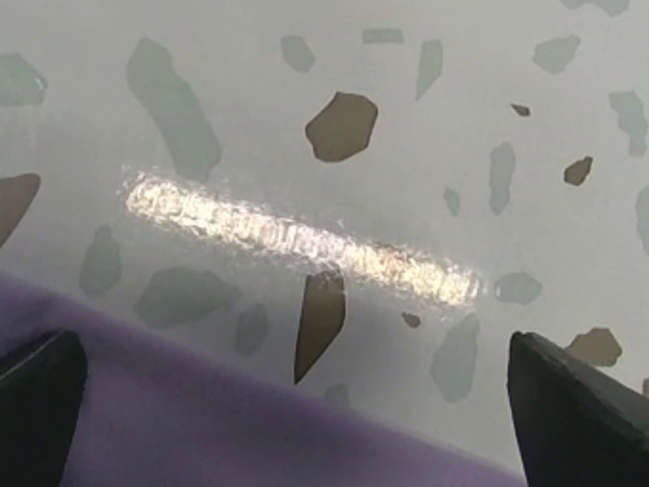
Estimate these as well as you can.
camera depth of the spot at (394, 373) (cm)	17.9
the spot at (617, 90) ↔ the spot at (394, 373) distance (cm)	9.7
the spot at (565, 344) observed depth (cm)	19.6
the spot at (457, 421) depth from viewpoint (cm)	18.5
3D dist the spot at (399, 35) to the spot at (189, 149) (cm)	5.8
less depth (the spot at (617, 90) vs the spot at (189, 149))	spot at (189, 149)
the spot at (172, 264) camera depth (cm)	16.1
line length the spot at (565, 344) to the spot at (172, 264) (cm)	10.5
